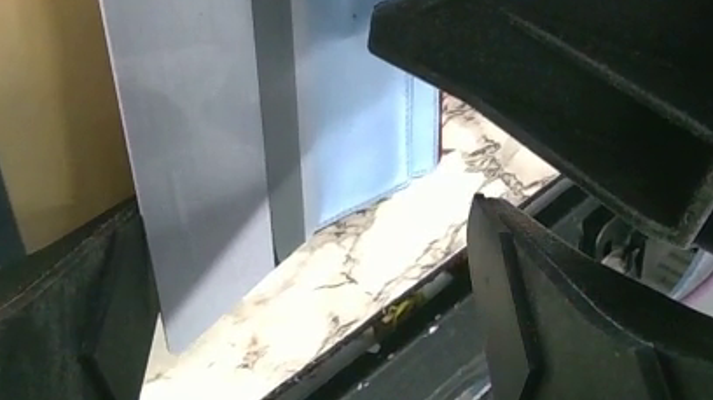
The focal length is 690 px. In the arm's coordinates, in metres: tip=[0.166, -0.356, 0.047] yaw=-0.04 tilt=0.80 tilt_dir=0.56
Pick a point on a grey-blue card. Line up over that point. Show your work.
Grey-blue card: at (194, 135)
Going straight down, the gripper lands at: (275, 183)
Offset right in the picture ≈ -0.022 m
Offset up in the picture ≈ 0.022 m
Picture right, in the arm's axes = (cos(yaw), sin(yaw)) = (cos(-0.04), sin(-0.04)) = (0.999, -0.040)
Picture up, in the arm's axes = (-sin(yaw), cos(yaw)) = (0.040, 0.999)
Move = offset right × picture right + offset up × picture up = -0.022 × (0.999, -0.040) + 0.022 × (0.040, 0.999) = (-0.021, 0.023) m
Goal = tip + move = (0.166, -0.356) + (-0.021, 0.023) = (0.145, -0.333) m
Distance to move = √((-0.021)² + 0.023²) = 0.031 m
Lined up before moving (within 0.02 m)? 0.031 ≥ 0.02, so no
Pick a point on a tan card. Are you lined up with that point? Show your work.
Tan card: at (11, 65)
Going straight down, the gripper lands at: (275, 183)
Offset right in the picture ≈ -0.048 m
Offset up in the picture ≈ 0.037 m
Picture right, in the arm's axes = (cos(yaw), sin(yaw)) = (cos(-0.04), sin(-0.04)) = (0.999, -0.040)
Picture up, in the arm's axes = (-sin(yaw), cos(yaw)) = (0.040, 0.999)
Move = offset right × picture right + offset up × picture up = -0.048 × (0.999, -0.040) + 0.037 × (0.040, 0.999) = (-0.046, 0.039) m
Goal = tip + move = (0.166, -0.356) + (-0.046, 0.039) = (0.120, -0.317) m
Distance to move = √((-0.046)² + 0.039²) = 0.060 m
Lined up (within 0.02 m)? 0.060 ≥ 0.02, so no
